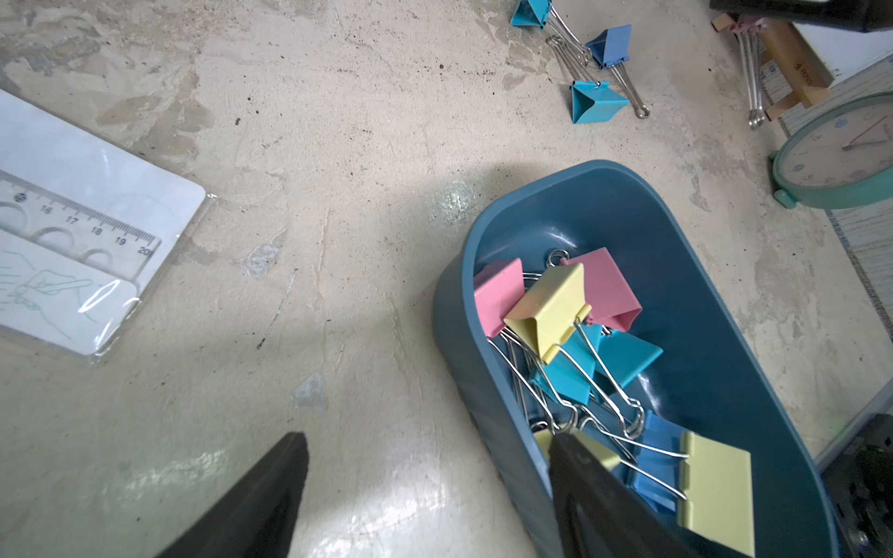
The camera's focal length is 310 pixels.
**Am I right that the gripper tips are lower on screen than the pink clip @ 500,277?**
yes

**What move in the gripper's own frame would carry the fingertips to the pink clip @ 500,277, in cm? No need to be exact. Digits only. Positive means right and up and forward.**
+4, +1, +9

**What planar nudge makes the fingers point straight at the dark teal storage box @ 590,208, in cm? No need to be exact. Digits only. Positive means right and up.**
+10, +3

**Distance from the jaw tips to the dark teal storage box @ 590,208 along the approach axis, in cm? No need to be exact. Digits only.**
15

